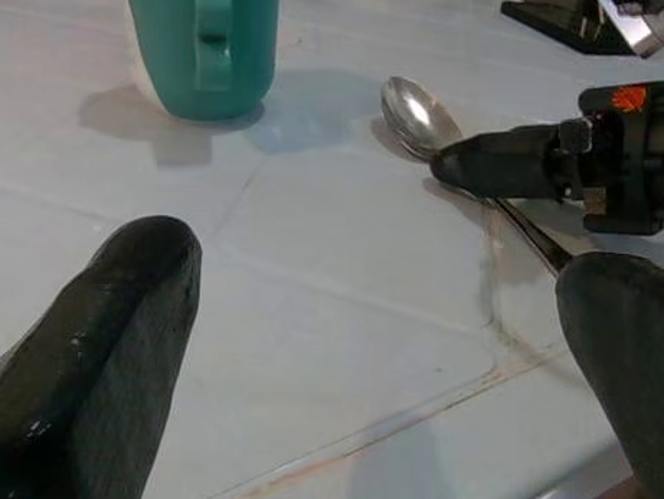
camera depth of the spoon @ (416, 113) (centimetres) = 31.6
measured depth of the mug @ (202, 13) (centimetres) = 25.9
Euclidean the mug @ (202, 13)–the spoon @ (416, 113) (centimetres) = 12.3
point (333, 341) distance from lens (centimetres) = 19.8
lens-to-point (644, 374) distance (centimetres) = 7.8
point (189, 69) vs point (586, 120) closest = point (586, 120)
